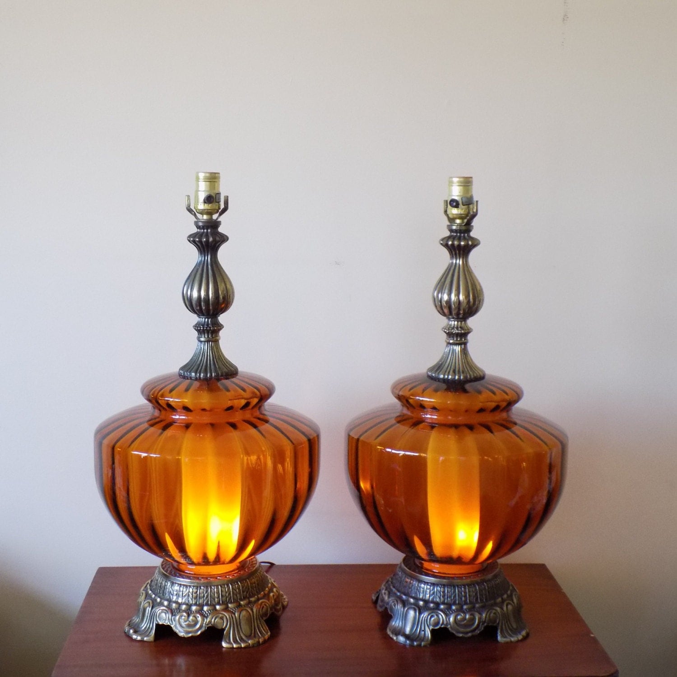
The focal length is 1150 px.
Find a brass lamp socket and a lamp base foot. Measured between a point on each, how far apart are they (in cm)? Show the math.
Brass lamp socket: pixel (460, 200), depth: about 147.7 cm
Lamp base foot: pixel (208, 605), depth: about 148.5 cm
Offset across the image: about 61.1 cm
Depth offset = 148.5 - 147.7 = 0.8 cm
Straight-line distance = sqrt(offset across the image^2 + depth offset^2) = sqrt(61.1^2 + 0.8^2) = 61.1 cm
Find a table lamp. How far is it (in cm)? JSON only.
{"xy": [206, 470], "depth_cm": 142.2}
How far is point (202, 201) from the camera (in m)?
1.456
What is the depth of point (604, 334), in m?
1.749
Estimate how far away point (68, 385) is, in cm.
173.5
